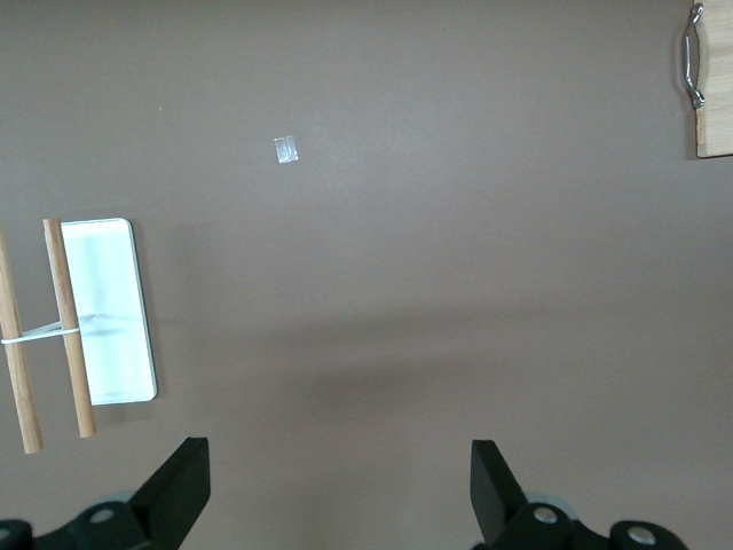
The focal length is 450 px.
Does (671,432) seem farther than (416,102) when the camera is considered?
Yes

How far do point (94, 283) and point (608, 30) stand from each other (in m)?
0.714

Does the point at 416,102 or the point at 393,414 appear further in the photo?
the point at 393,414

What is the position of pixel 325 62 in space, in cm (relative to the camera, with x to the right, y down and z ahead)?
(-5.4, -26.3, 53.5)

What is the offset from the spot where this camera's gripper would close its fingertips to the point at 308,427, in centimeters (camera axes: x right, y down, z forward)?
(-7.3, 13.8, 43.3)

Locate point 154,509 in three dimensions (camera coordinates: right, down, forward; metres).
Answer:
(-0.056, 0.059, 0.114)

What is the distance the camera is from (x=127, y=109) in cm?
54.3

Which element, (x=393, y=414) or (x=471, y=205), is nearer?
(x=471, y=205)

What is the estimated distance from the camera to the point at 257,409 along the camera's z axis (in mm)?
594

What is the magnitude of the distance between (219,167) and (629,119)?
513mm

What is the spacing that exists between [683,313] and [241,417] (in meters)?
0.602

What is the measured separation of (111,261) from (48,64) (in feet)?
0.812

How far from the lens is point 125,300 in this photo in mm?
571

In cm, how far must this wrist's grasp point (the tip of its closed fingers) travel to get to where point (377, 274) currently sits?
41.2

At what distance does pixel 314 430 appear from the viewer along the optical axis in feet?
1.962

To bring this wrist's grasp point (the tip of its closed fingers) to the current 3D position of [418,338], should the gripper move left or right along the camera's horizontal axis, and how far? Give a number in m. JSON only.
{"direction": "right", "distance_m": 0.074}

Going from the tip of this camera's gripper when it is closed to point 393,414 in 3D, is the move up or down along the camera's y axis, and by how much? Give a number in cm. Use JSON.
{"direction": "down", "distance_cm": 11.8}

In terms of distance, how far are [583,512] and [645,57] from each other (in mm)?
601

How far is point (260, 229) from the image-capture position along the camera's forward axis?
0.562m

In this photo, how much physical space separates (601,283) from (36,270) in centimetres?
73.3

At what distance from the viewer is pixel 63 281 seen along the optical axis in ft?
1.552

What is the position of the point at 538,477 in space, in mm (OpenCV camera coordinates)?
(232, 272, 607)

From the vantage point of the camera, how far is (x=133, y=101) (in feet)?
1.776

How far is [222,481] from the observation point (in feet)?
1.996

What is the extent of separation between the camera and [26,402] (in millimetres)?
456
